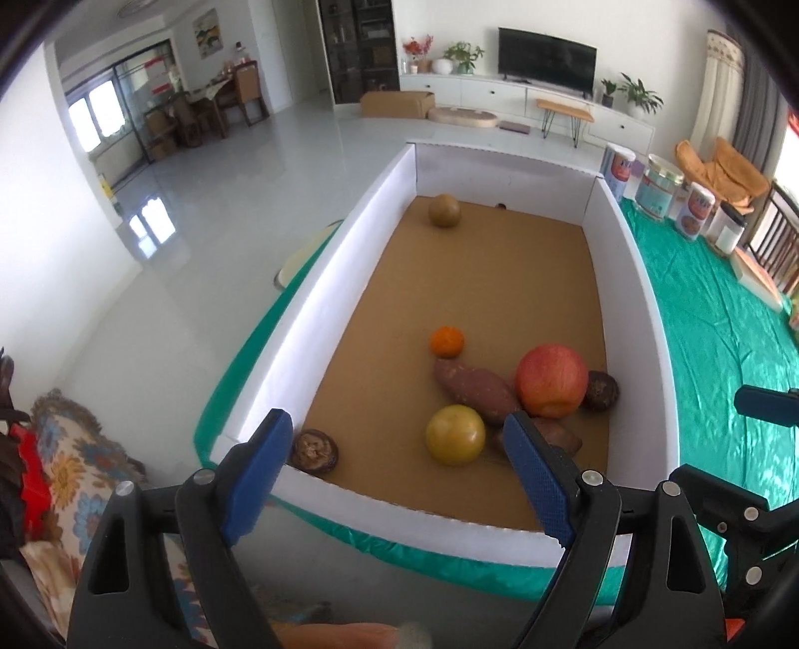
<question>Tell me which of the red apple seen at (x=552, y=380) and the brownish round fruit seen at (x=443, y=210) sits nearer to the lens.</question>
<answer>the red apple</answer>
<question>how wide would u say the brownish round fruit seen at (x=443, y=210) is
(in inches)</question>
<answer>1.8in</answer>
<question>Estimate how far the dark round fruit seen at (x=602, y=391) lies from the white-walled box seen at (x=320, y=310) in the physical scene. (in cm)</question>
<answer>26.0cm</answer>
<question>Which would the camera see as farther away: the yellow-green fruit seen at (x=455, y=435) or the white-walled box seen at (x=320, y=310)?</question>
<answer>the white-walled box</answer>
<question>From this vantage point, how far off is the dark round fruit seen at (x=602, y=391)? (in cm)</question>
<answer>23.1cm</answer>
